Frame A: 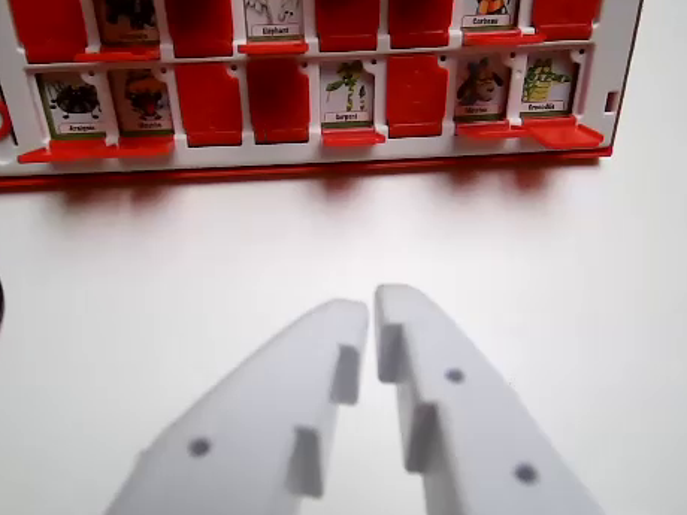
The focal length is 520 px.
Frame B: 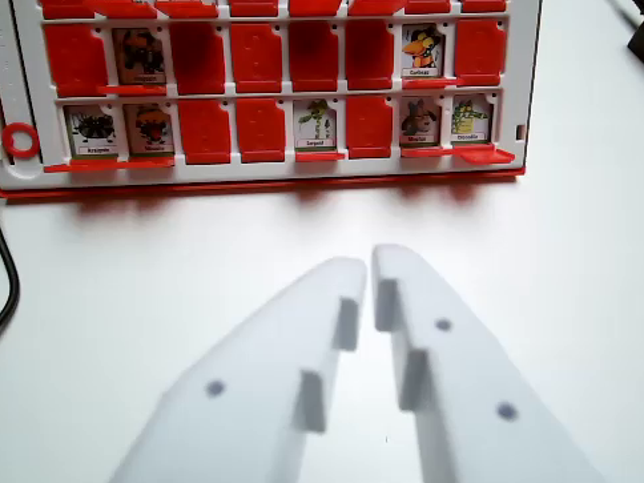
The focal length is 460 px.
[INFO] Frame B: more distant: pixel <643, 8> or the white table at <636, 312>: Pixel <643, 8>
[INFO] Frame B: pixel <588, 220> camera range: 11.0 inches
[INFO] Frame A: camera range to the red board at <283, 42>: 8.7 inches
